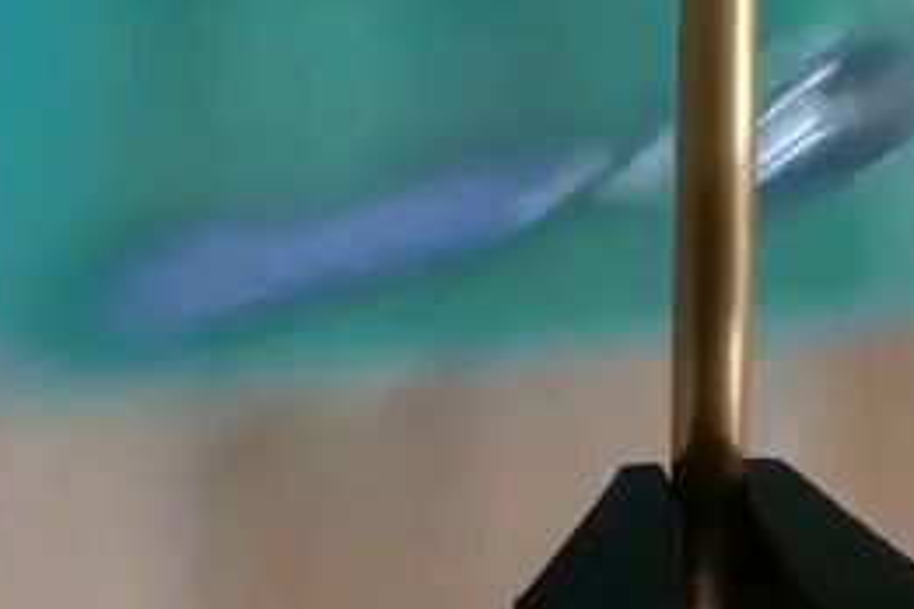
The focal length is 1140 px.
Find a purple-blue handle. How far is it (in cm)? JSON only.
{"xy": [218, 271], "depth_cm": 21.8}
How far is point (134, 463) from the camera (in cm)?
21.4
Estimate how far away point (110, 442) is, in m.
0.214
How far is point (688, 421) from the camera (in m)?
0.103
